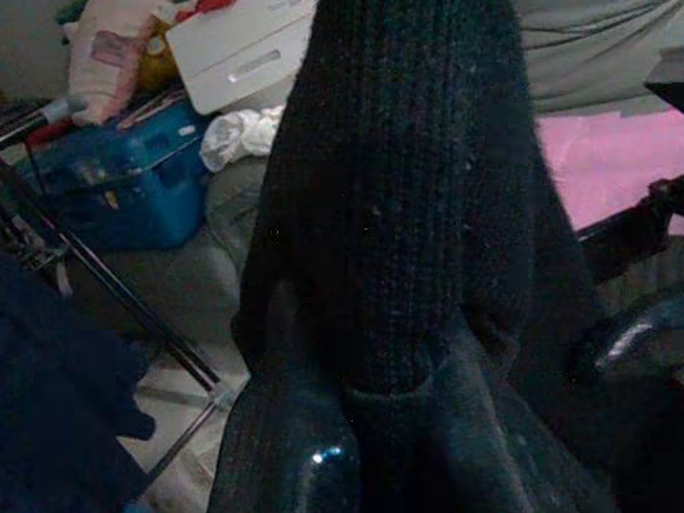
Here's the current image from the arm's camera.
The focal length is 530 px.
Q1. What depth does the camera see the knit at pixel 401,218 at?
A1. 5.8 centimetres

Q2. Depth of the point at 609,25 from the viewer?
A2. 103.1 centimetres

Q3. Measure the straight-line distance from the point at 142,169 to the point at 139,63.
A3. 37.6 centimetres

